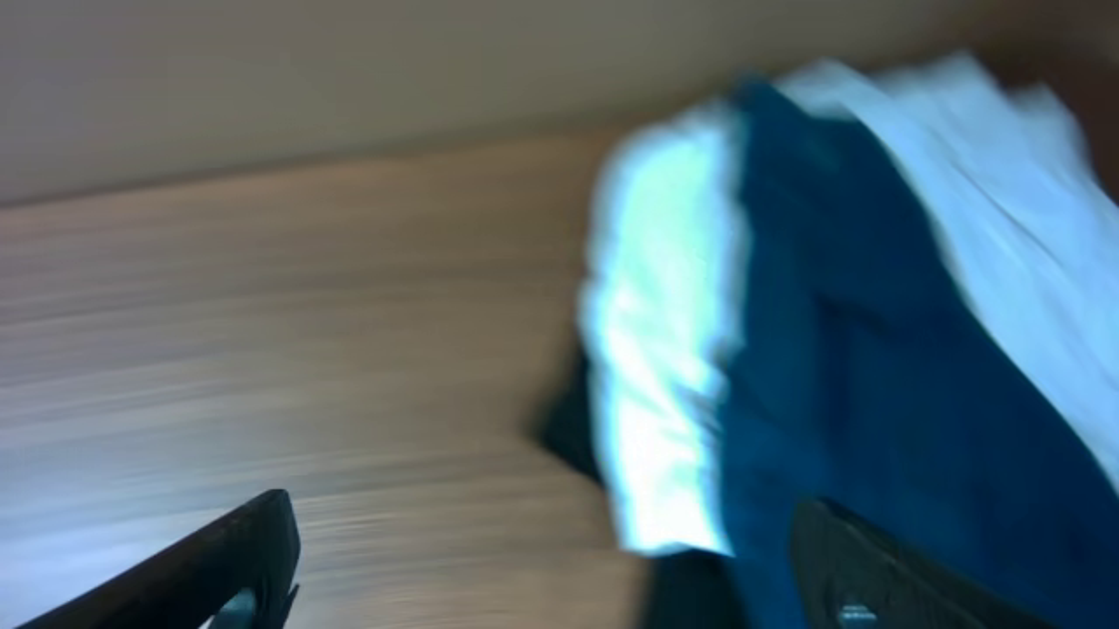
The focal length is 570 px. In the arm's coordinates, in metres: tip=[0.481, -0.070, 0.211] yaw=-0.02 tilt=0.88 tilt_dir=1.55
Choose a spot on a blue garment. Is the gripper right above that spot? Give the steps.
Blue garment: pixel (883, 416)
Where the gripper would land: (551, 563)
Gap right in the image ≈ 0.167 m
Gap up in the image ≈ 0.068 m
Image right, in the arm's axes = (cos(yaw), sin(yaw)) = (cos(-0.02), sin(-0.02)) = (1.000, -0.020)
Image up, in the arm's axes = (-sin(yaw), cos(yaw)) = (0.020, 1.000)
Move = gap right × image right + gap up × image up = 0.167 × (1.000, -0.020) + 0.068 × (0.020, 1.000) = (0.168, 0.065) m
New position = tip + move = (0.481, -0.070) + (0.168, 0.065) = (0.649, -0.005) m
Length of the move = √(0.168² + 0.065²) = 0.180 m
Lined up (within 0.02 m)? 0.180 ≥ 0.02, so no
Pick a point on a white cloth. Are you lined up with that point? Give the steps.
White cloth: pixel (985, 147)
Where the gripper would land: (551, 563)
Gap right in the image ≈ 0.268 m
Gap up in the image ≈ 0.238 m
Image right, in the arm's axes = (cos(yaw), sin(yaw)) = (cos(-0.02), sin(-0.02)) = (1.000, -0.020)
Image up, in the arm's axes = (-sin(yaw), cos(yaw)) = (0.020, 1.000)
Move = gap right × image right + gap up × image up = 0.268 × (1.000, -0.020) + 0.238 × (0.020, 1.000) = (0.273, 0.233) m
New position = tip + move = (0.481, -0.070) + (0.273, 0.233) = (0.754, 0.163) m
Length of the move = √(0.273² + 0.233²) = 0.359 m
Lined up (within 0.02 m)? 0.359 ≥ 0.02, so no
